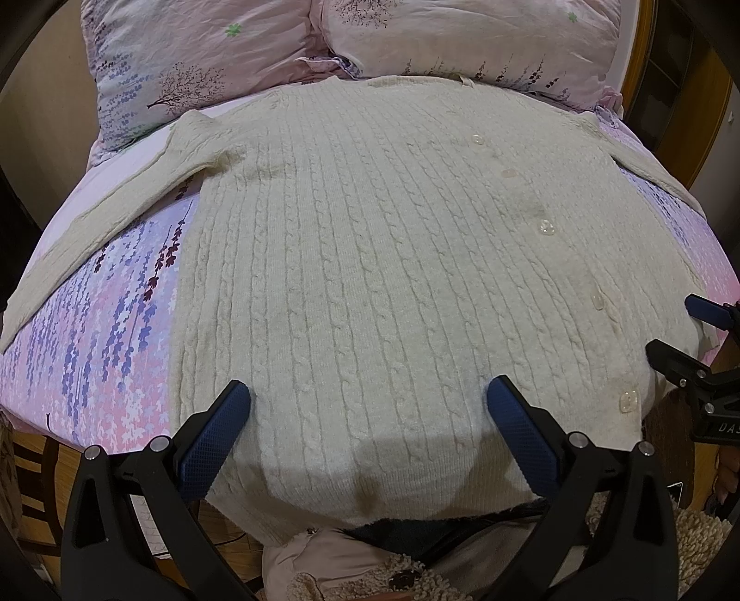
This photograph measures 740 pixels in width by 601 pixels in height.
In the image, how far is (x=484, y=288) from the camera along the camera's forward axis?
134 millimetres

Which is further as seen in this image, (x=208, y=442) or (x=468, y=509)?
(x=468, y=509)

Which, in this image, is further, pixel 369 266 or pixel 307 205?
pixel 307 205

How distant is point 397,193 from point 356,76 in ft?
1.030

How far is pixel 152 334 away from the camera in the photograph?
0.427ft

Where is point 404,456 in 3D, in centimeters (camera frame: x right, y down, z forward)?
(1.4, 6.1, 10.0)

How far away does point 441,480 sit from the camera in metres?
0.097

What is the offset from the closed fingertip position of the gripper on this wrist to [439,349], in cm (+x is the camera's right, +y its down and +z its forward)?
(3.1, -1.4, -1.0)

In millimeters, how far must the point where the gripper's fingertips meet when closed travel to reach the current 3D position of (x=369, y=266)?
53

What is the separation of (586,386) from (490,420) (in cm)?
5.7

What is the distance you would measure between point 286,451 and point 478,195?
0.594 ft

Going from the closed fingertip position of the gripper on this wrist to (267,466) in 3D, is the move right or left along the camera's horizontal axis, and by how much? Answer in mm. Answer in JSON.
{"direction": "left", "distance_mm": 42}

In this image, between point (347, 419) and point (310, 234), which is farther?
point (310, 234)

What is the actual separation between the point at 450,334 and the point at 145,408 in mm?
160

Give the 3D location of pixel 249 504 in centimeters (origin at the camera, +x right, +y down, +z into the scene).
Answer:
(-5.1, 8.8, 9.2)

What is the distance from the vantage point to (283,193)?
17.6 centimetres

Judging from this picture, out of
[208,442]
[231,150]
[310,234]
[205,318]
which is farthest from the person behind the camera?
[231,150]

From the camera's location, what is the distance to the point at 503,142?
216 millimetres

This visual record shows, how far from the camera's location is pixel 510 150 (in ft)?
0.682

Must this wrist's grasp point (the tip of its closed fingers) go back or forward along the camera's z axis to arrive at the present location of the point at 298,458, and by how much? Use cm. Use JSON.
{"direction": "back", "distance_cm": 3.1}

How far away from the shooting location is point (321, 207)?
0.543ft

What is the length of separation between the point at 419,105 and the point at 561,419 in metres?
0.310

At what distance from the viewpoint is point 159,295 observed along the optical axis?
0.144 metres

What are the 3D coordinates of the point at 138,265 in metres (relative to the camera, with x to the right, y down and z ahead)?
(-0.170, -0.027, 0.159)

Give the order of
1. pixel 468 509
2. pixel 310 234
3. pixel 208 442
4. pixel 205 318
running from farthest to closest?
pixel 310 234 → pixel 205 318 → pixel 468 509 → pixel 208 442

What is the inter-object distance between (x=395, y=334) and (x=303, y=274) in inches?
2.19

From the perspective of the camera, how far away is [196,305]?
13.4 centimetres
